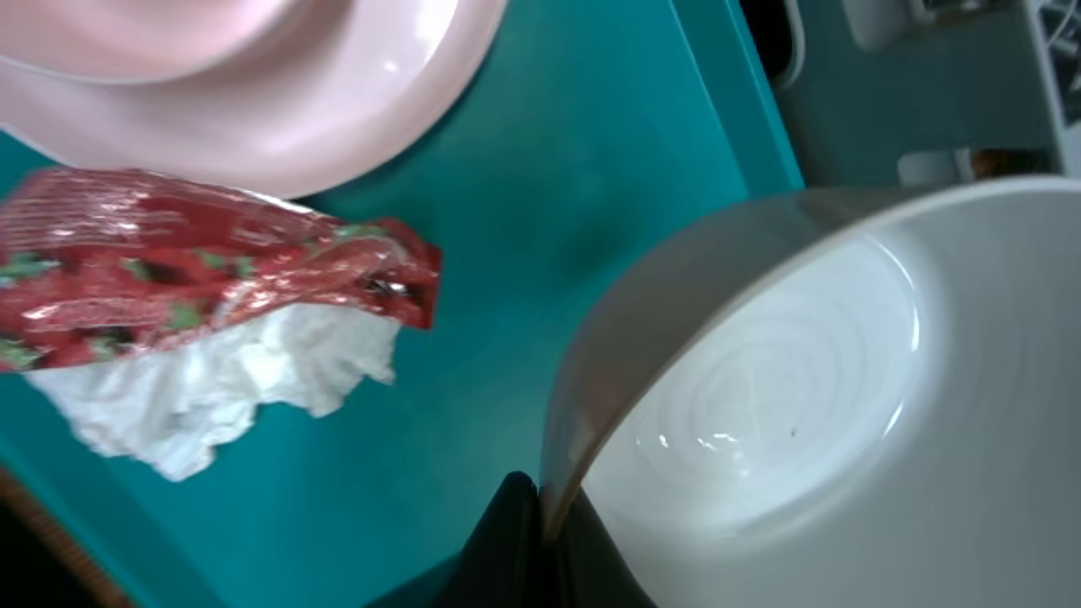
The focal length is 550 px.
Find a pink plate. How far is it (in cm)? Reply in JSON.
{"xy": [301, 115], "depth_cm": 18.7}
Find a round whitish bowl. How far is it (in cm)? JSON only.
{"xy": [92, 41], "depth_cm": 17.0}
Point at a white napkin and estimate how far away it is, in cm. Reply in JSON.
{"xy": [156, 406], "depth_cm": 17.5}
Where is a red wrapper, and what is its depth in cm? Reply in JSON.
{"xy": [147, 255], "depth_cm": 16.0}
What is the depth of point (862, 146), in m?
0.186
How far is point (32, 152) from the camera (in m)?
0.182
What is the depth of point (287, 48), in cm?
18.0
